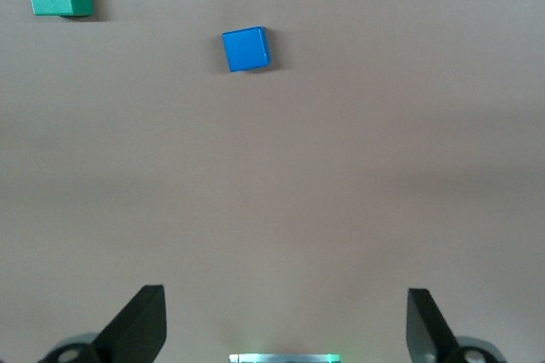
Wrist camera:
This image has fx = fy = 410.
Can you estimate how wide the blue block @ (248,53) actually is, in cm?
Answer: 5.4 cm
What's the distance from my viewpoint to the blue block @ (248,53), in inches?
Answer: 20.5 in
